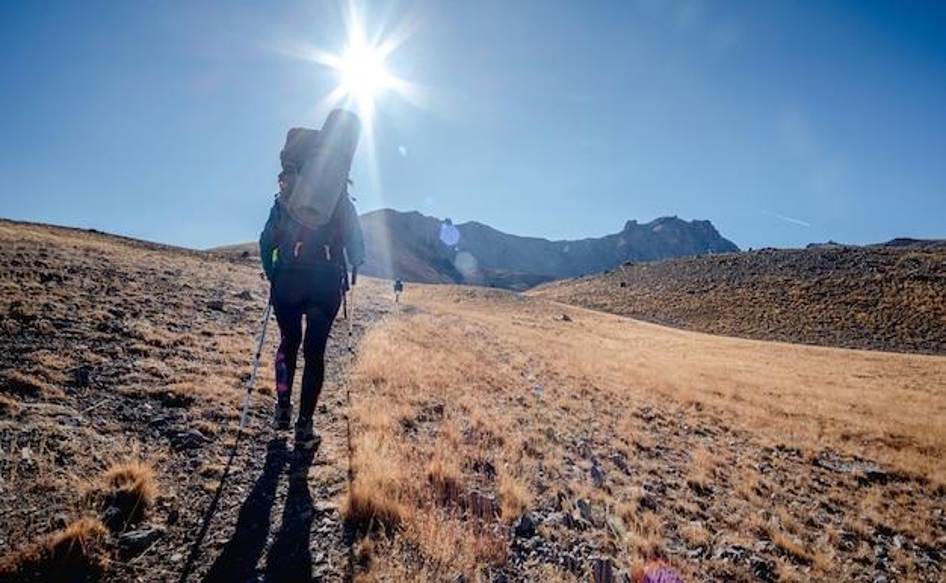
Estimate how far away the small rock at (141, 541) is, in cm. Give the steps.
Opposite edges: (118, 544), (164, 531)
Real span ~ 34.6 cm
Span in pixels = sqrt((164 - 118)**2 + (544 - 531)**2) = 48 px
Focal length ~ 380 px
Depth = focal length * real span / span in pixels = 380 * 34.6 / 48 = 273.9 cm
